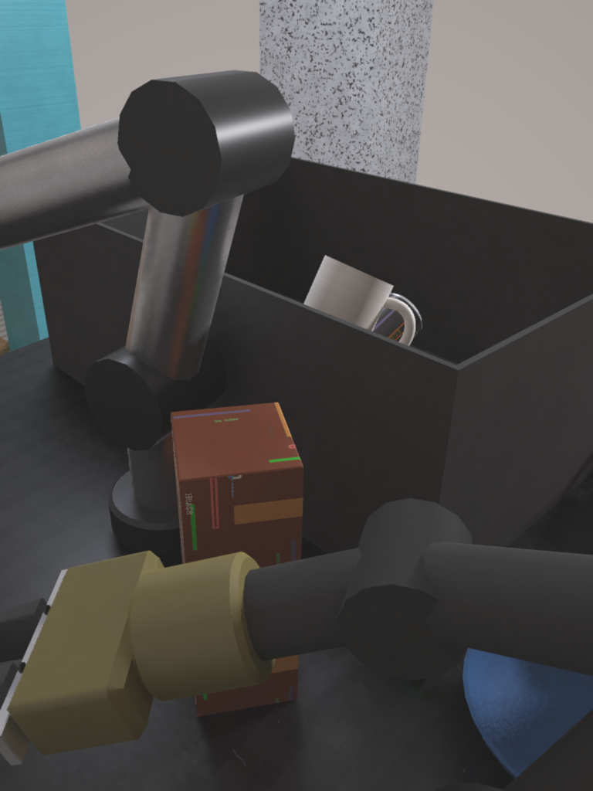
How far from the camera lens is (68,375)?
90.2cm

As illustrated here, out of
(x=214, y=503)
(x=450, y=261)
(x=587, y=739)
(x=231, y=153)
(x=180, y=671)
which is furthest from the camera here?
(x=450, y=261)

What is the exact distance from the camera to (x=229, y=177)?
430 millimetres

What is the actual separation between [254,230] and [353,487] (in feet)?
2.04

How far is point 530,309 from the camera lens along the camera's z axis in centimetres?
84.0

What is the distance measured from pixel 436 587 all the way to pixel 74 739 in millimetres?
169

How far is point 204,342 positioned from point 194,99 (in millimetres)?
193

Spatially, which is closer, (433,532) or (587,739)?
(587,739)

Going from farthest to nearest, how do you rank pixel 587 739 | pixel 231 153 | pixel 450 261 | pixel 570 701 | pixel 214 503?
pixel 450 261, pixel 570 701, pixel 231 153, pixel 214 503, pixel 587 739

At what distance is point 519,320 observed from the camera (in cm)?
85.6

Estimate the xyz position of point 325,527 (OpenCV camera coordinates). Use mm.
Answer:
(25, 114, 609)

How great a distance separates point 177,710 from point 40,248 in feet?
1.88

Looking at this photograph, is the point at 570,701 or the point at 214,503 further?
the point at 570,701

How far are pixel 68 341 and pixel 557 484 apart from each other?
0.58 m

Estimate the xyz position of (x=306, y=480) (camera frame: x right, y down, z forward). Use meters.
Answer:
(0.008, 0.073, 0.606)

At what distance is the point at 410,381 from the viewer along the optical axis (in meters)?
0.48

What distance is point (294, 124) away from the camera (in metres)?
2.92

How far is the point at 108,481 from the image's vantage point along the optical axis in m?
0.71

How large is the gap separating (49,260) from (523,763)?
699 mm

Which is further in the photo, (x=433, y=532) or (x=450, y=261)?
(x=450, y=261)

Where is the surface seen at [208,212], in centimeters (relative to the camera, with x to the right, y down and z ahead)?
(-5.7, -12.0, 46.3)

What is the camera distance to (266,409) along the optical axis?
448 mm

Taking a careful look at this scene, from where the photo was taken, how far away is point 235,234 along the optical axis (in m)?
1.06
